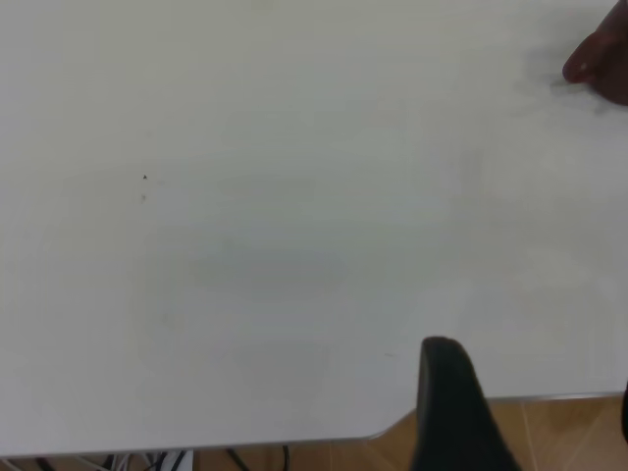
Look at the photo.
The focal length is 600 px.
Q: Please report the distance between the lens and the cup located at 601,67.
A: 56.5 centimeters
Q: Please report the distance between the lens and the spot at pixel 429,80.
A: 59.9 centimeters
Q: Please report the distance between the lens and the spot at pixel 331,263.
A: 51.0 centimeters
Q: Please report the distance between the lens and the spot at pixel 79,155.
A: 55.1 centimeters
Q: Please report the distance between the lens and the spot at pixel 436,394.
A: 10.0 centimeters
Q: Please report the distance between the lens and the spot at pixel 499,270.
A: 51.1 centimeters
